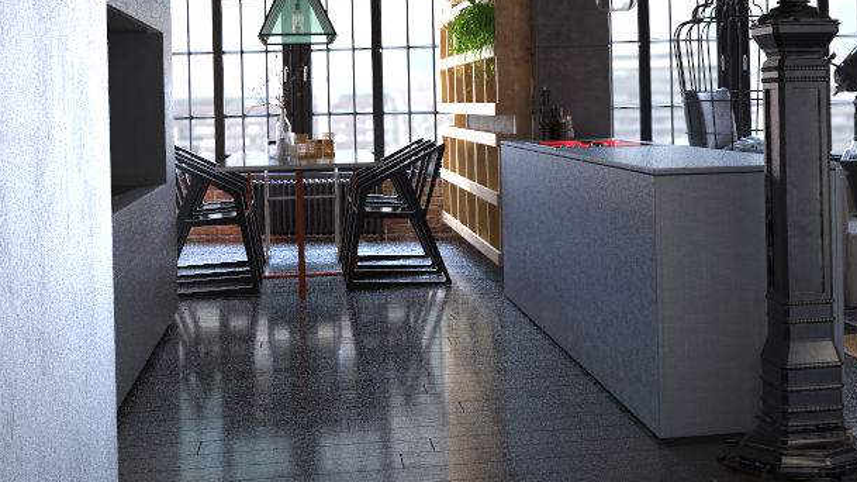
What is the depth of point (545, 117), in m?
6.596
